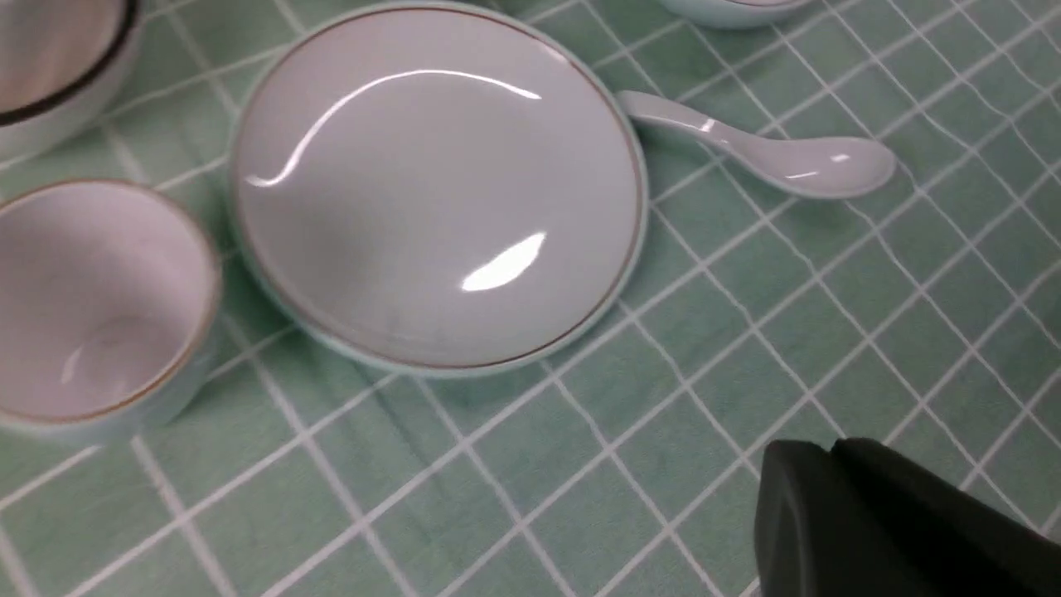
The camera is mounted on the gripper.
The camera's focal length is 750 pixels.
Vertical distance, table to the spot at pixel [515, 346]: 1.7 centimetres
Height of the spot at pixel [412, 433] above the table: 0.0 centimetres
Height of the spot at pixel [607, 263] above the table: 1.7 centimetres
